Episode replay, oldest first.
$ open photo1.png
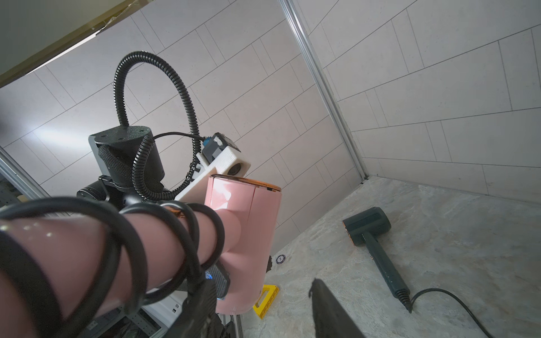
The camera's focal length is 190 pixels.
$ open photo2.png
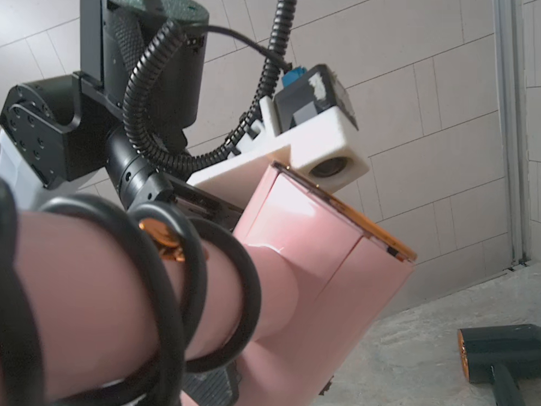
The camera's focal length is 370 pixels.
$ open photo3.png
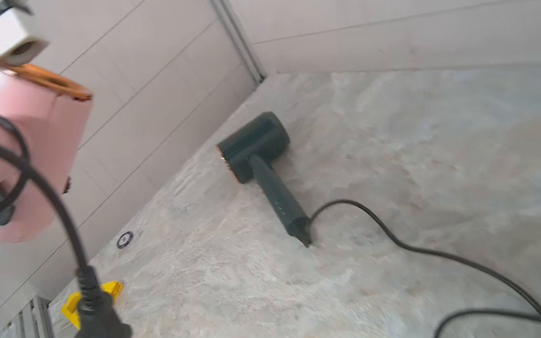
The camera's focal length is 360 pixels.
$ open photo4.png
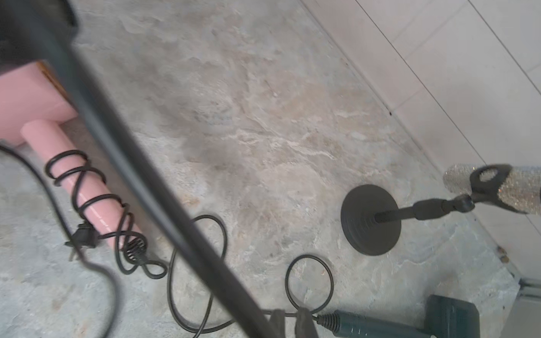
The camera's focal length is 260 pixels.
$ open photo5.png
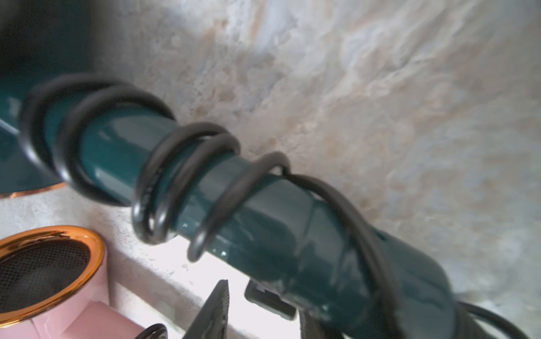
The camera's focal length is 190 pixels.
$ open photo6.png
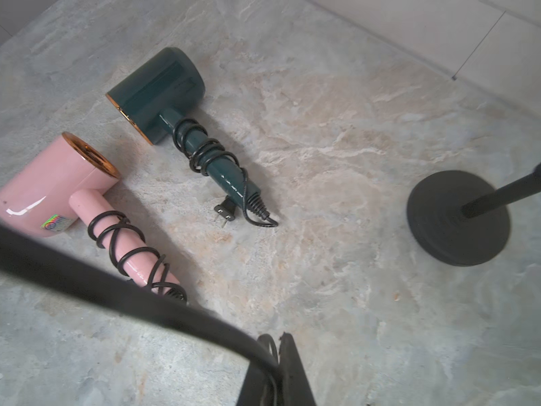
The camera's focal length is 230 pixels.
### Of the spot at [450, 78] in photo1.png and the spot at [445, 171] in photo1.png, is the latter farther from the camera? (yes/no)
Yes

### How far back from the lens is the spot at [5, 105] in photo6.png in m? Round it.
0.41

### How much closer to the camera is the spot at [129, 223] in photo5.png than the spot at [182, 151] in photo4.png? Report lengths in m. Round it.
0.25

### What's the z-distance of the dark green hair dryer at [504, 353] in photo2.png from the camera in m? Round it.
0.51

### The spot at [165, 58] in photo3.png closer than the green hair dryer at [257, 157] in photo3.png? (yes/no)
No

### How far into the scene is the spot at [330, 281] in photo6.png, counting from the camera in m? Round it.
0.28

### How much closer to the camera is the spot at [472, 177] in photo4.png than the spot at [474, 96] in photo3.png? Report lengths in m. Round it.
0.25

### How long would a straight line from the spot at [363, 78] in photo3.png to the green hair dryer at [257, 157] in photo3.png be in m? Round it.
0.25

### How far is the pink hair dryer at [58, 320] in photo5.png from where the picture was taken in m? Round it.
0.13

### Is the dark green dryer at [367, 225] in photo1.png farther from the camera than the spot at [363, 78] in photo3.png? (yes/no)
No

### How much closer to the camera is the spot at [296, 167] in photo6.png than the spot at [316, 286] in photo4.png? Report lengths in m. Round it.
0.06

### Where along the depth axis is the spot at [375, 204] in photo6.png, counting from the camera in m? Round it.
0.30

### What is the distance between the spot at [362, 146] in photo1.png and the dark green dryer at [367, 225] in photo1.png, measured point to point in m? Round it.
0.39

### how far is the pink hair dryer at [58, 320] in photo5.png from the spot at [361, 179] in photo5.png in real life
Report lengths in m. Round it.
0.21

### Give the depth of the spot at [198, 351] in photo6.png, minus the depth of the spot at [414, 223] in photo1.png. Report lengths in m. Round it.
-0.26

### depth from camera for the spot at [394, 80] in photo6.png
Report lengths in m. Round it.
0.37

